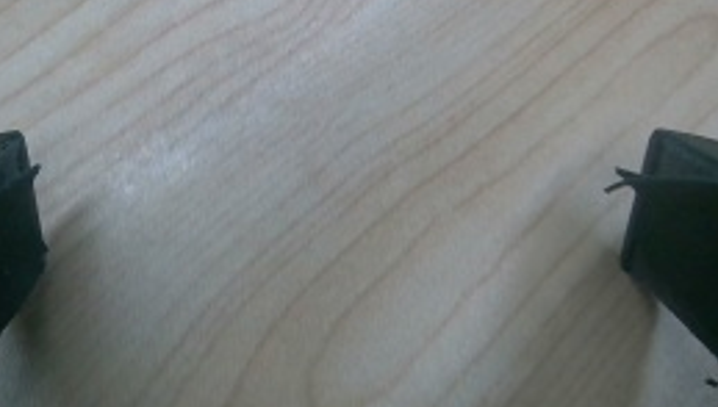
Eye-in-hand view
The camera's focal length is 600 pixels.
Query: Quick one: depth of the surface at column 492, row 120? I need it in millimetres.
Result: That's 110 millimetres.
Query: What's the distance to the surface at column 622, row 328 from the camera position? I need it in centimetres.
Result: About 10.1 centimetres from the camera.
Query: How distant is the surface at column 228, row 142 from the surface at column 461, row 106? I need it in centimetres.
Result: ~4.2 centimetres
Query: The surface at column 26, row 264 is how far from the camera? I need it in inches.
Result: Approximately 3.1 inches.
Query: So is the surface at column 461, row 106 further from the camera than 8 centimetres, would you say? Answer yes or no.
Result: yes
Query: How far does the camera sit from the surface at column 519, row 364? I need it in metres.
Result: I'd say 0.098 metres.
